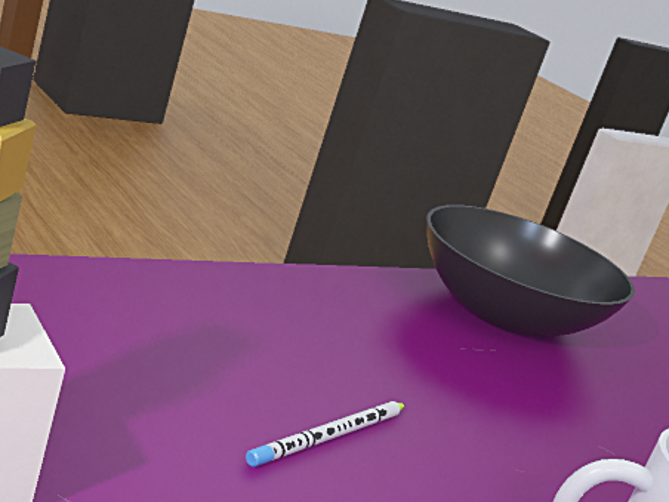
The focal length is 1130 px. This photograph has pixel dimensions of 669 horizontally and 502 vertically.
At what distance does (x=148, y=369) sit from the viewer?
636 mm

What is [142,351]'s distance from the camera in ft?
2.14

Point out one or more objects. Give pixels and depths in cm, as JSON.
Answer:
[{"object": "pen", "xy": [321, 434], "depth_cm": 61.5}]

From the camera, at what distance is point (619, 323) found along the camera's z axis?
3.122 feet

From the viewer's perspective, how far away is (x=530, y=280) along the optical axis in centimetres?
93.8

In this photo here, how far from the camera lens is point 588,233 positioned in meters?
2.02

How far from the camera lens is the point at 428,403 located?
2.318ft

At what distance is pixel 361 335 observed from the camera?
0.77m
